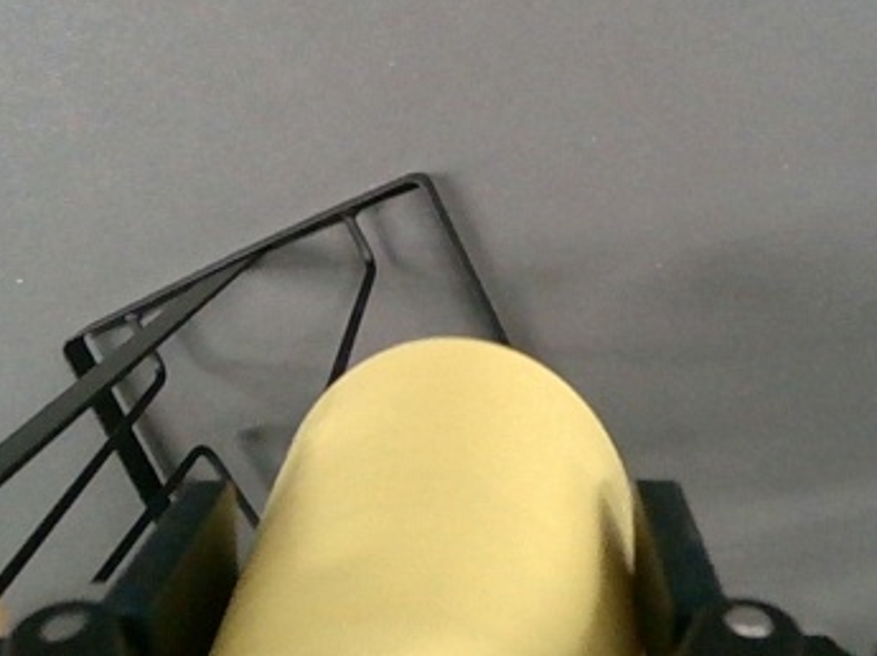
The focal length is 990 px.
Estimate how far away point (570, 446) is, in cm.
16.0
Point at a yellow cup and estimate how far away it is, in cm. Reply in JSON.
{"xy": [428, 639], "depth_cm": 11.2}
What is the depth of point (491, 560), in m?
0.125
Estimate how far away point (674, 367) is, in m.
0.314
